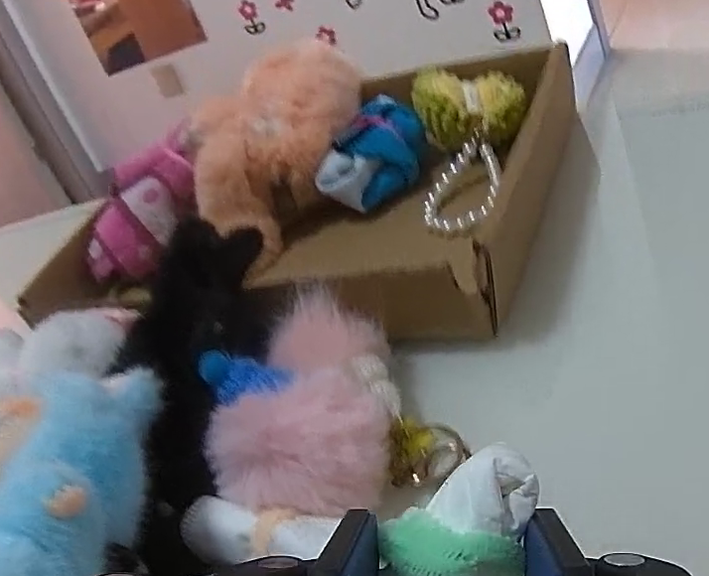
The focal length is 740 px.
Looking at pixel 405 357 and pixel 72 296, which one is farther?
pixel 72 296

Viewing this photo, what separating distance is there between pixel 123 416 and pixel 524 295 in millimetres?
182

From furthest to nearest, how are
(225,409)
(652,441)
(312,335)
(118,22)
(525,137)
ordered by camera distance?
(118,22), (525,137), (312,335), (225,409), (652,441)

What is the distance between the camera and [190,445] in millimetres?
272

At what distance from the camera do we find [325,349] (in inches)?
11.48

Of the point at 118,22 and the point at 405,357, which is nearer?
the point at 405,357

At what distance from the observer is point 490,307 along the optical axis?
302mm

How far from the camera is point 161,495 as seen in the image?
258mm

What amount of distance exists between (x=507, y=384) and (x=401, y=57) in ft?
4.452

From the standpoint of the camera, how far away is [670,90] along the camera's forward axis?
1.428 metres

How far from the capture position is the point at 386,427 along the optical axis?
0.880 feet

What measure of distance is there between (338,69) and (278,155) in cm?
7.9

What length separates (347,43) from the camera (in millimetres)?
1570

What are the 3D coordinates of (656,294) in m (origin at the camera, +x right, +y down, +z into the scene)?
(0.127, 0.001, 0.294)

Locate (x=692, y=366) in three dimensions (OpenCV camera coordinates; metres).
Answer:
(0.126, 0.028, 0.257)

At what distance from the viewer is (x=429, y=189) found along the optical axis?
436 millimetres

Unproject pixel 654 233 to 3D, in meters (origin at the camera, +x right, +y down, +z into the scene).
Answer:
(0.139, -0.027, 0.326)

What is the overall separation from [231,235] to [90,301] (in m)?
0.208

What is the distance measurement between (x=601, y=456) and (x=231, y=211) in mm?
265

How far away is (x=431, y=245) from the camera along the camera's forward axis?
38.6 cm

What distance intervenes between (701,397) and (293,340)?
160 millimetres

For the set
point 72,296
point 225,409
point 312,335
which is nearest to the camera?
point 225,409
